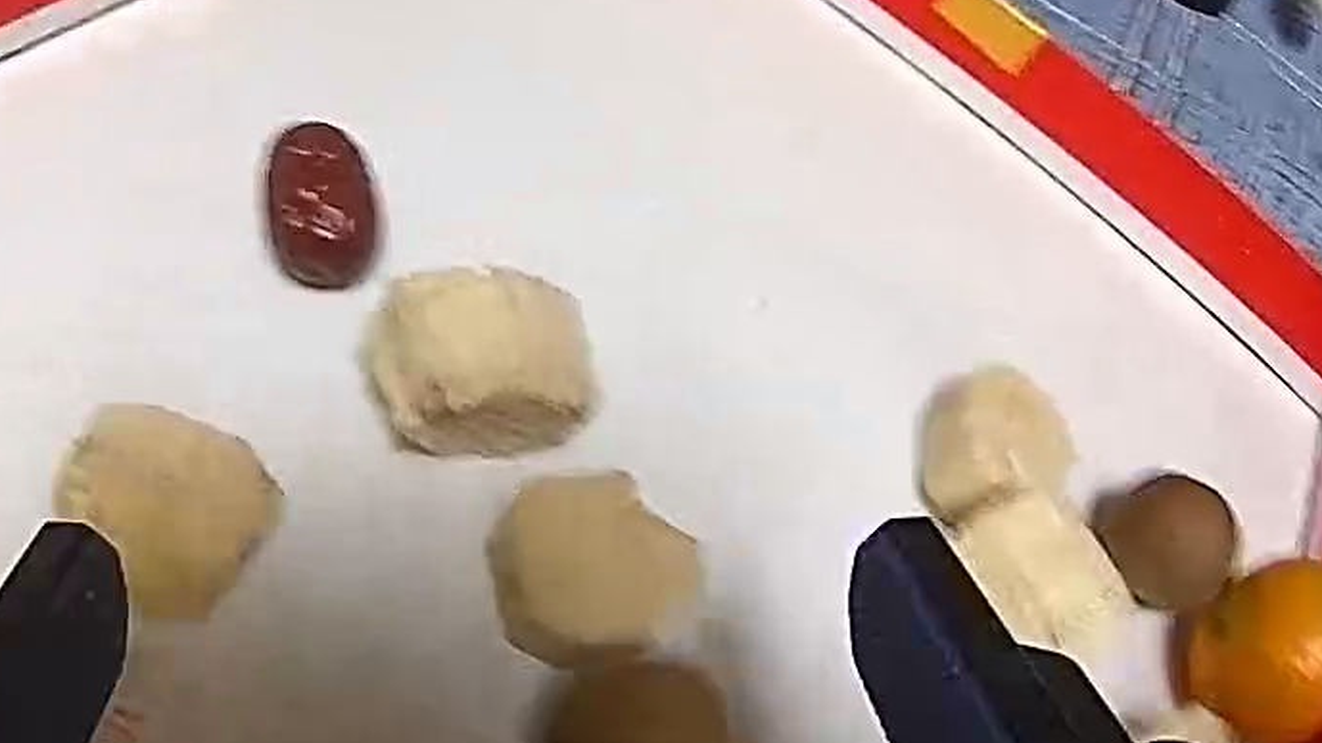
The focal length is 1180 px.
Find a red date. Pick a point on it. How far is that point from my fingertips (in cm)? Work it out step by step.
Where the fingertips would meet: at (485, 526), depth ≈ 13.1 cm
Red date: at (325, 219), depth ≈ 17.4 cm
Ahead = object depth - fingertip depth = 17.4 - 13.1 = 4.3 cm
Right of the fingertips ≈ -2.4 cm
Down from the fingertips ≈ -3.5 cm
Distance = sqrt(ahead^2 + right^2 + down^2) = sqrt(4.3^2 + (-2.4)^2 + (-3.5)^2) = 6.0 cm
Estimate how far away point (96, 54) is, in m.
0.205
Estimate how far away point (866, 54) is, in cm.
26.9
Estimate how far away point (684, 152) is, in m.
0.229
